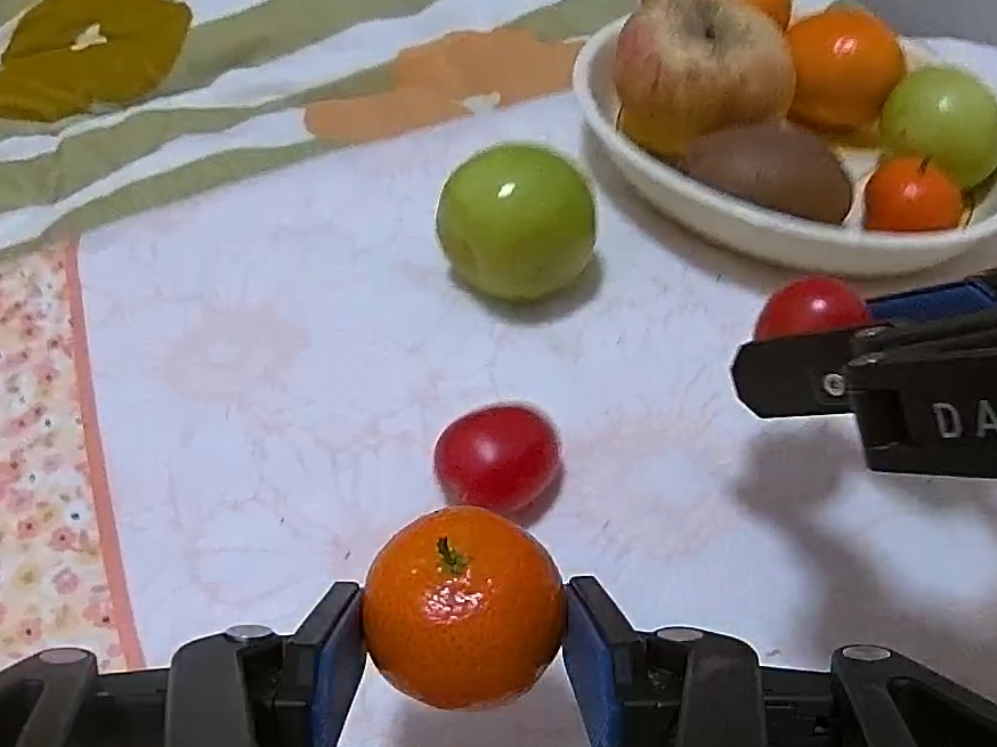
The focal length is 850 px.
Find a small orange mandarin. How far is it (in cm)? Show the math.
Location: (464, 607)
Edge pixels: (463, 506), (463, 708)
Size in pixels = 708 - 506 = 202 px
Actual size ≈ 3.4 cm
Depth = focal length × actual size / size in pixels = 850 × 3.4 / 202 = 14.3 cm
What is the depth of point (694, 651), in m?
0.102
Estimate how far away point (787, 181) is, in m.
0.272
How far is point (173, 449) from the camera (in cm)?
25.8
